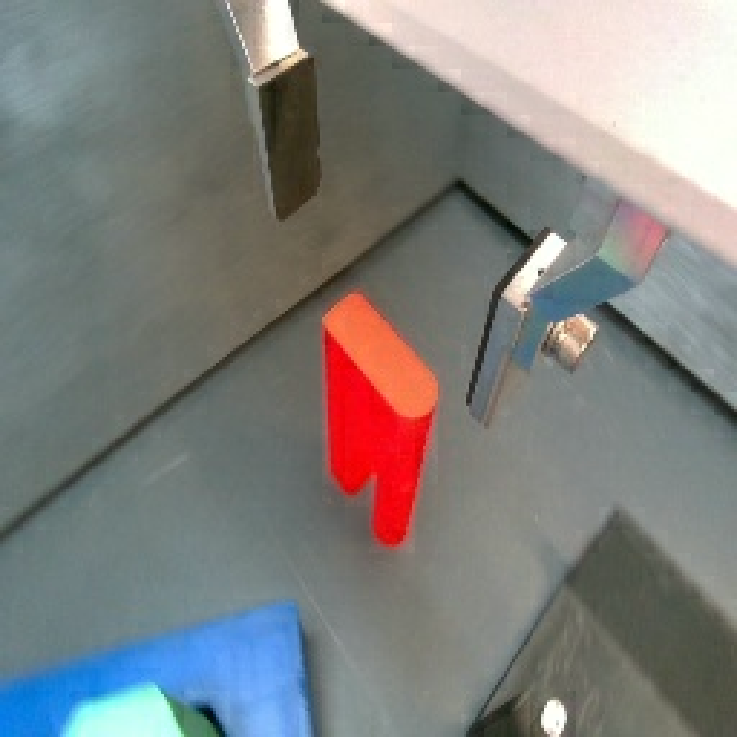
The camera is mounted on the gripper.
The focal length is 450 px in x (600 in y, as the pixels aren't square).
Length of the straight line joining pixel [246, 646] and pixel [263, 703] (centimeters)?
About 1.7 centimeters.
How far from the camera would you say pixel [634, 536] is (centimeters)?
About 21.3 centimeters.
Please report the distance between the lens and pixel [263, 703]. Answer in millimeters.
About 166 millimeters.
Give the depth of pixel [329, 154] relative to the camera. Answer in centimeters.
About 31.6 centimeters.
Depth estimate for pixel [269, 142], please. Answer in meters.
About 0.131 meters.
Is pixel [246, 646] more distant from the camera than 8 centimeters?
Yes.
